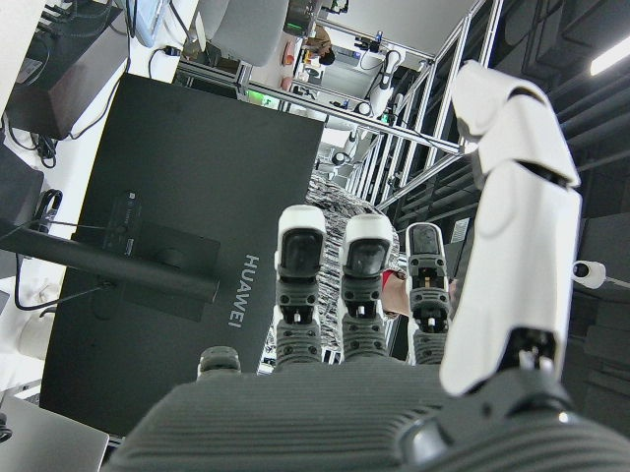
camera-nearest of point (x=457, y=365) and point (x=190, y=93): point (x=457, y=365)
camera depth of point (x=259, y=200) (cm): 66
point (x=345, y=267) depth from viewpoint (cm): 21
greater camera distance (point (x=471, y=409), point (x=64, y=194)): point (x=64, y=194)
point (x=4, y=305) camera range (cm): 69
distance from point (x=190, y=93) to point (x=64, y=194) (cm): 32
